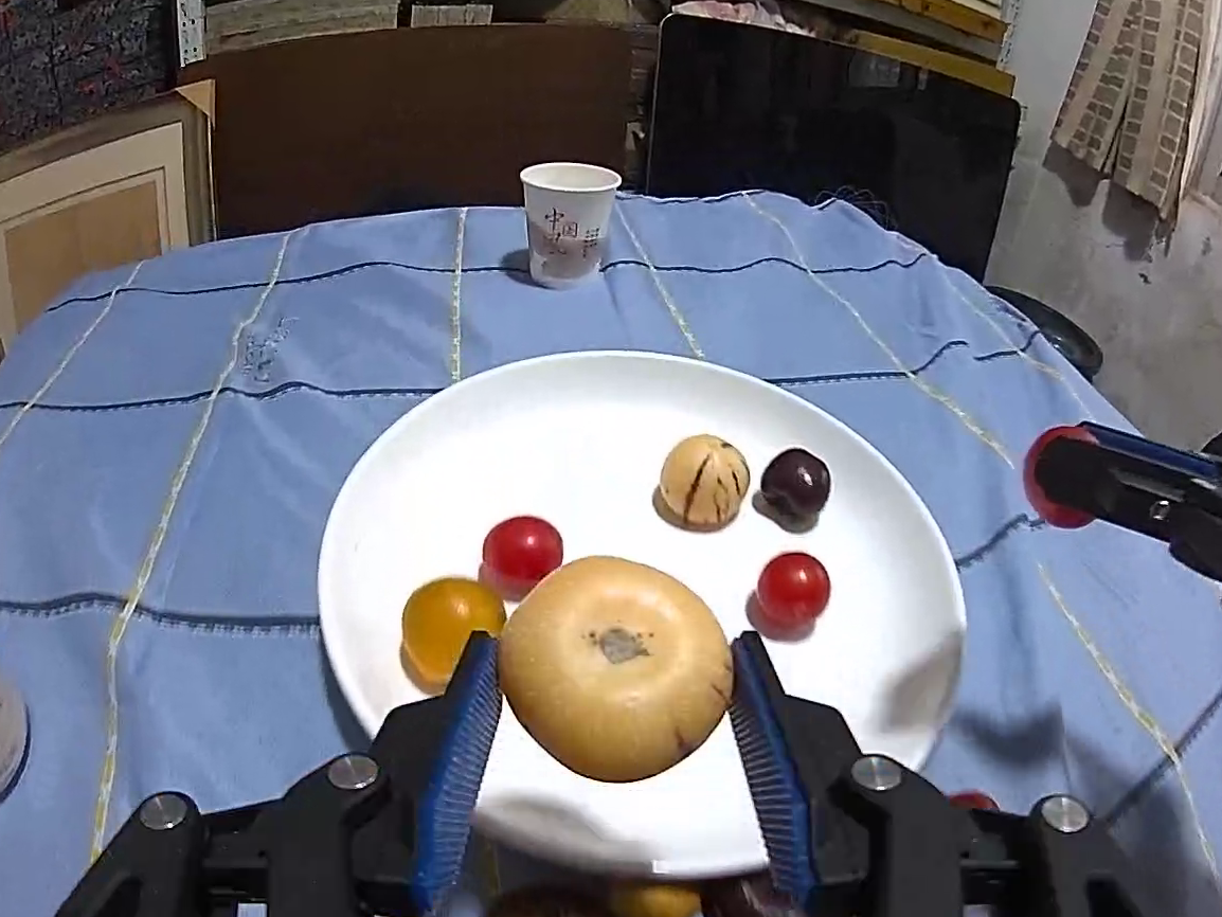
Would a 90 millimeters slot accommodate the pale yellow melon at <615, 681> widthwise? Yes
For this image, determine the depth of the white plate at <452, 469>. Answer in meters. 0.292 meters
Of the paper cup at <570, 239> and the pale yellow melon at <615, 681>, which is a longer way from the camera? The paper cup
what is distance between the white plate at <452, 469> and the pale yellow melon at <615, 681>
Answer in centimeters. 20.4 centimeters
